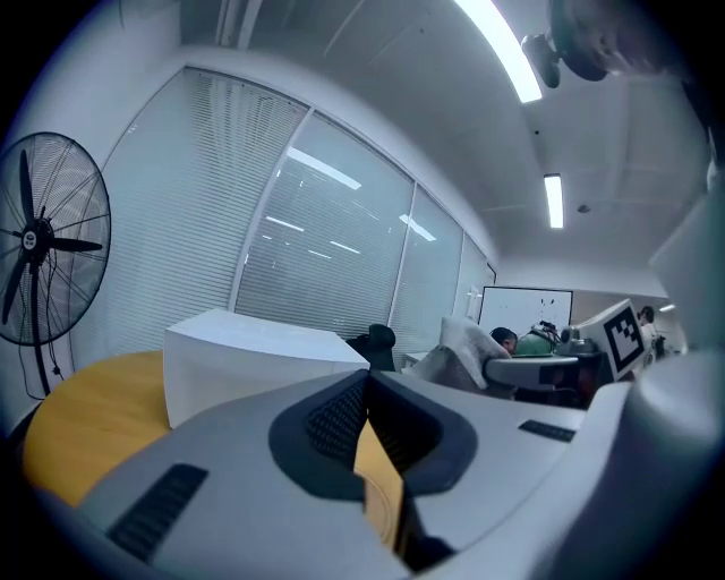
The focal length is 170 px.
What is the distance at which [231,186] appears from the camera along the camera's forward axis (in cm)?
68.7

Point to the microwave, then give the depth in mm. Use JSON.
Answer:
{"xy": [242, 356], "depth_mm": 272}

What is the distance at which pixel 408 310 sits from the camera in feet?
4.950

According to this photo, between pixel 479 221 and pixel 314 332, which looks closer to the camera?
pixel 314 332

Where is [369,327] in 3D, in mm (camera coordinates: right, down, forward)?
(36, 238, 1039)

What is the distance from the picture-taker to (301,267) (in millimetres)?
956

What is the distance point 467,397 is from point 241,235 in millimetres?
1026

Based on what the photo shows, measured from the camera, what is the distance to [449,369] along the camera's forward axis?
17.4 cm

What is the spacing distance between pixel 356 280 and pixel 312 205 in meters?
0.563

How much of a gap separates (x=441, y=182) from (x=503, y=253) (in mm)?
2641

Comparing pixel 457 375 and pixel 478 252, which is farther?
pixel 478 252

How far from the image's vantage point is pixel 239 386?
26.6cm

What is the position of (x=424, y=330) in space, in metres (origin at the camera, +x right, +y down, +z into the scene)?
(0.617, 0.420, 1.676)

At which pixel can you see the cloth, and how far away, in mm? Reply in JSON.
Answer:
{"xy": [459, 364], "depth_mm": 169}

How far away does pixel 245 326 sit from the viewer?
40.1 centimetres

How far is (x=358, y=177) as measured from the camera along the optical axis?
1126 mm

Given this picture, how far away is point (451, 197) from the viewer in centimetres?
190.7

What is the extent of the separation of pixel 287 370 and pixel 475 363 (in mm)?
328

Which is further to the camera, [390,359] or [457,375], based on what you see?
[390,359]
